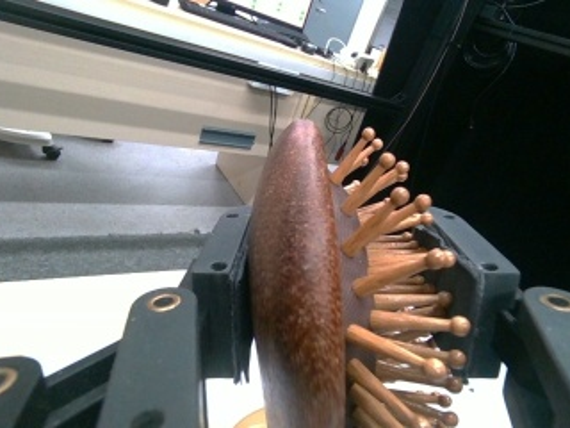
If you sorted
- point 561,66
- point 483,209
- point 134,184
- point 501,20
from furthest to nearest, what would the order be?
point 134,184 → point 483,209 → point 501,20 → point 561,66

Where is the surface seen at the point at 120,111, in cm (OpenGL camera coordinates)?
(-51.3, 32.0, -122.2)

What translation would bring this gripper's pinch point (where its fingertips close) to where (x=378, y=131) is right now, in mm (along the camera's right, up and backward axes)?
(315, 298, -1232)

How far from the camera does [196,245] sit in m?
1.465

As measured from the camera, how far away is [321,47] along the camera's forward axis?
1571mm

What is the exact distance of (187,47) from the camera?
89.8 centimetres

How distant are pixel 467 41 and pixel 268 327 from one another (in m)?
1.392

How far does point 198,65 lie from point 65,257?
733 millimetres

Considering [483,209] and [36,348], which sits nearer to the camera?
[36,348]

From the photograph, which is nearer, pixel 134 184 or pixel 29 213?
pixel 29 213

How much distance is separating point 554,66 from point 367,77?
0.638 meters

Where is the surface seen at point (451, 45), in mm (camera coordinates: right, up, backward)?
(520, 525, -1183)

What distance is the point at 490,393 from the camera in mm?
365

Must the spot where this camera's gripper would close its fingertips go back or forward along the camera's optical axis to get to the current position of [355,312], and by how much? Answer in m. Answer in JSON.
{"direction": "back", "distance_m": 0.025}

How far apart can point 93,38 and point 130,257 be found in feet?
2.354

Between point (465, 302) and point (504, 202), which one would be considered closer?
point (465, 302)

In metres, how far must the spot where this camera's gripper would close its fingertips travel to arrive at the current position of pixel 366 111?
1.228

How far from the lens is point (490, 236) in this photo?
1.262m

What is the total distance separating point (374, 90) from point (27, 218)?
47.74 inches

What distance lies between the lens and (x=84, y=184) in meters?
1.552

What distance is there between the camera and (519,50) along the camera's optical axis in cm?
116.5

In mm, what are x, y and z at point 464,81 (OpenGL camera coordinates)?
(598, 443, -1265)

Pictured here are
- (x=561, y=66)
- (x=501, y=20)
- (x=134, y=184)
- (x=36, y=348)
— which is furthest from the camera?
(x=134, y=184)

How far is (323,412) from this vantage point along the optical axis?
68mm

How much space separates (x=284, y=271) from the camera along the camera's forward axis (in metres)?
0.075

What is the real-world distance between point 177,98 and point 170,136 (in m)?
0.138

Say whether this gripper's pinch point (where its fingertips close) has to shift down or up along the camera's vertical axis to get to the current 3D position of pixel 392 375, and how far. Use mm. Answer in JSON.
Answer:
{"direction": "down", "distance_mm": 28}
